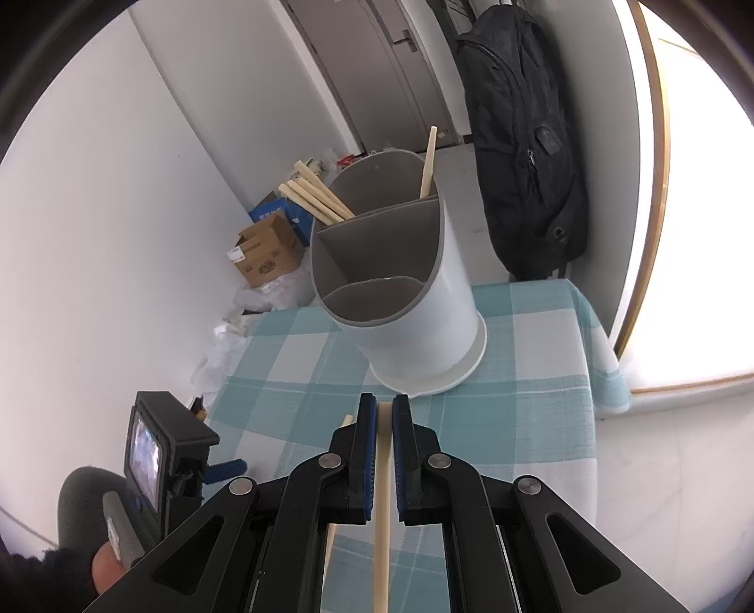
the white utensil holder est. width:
103 millimetres
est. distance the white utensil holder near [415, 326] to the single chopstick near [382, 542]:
128 millimetres
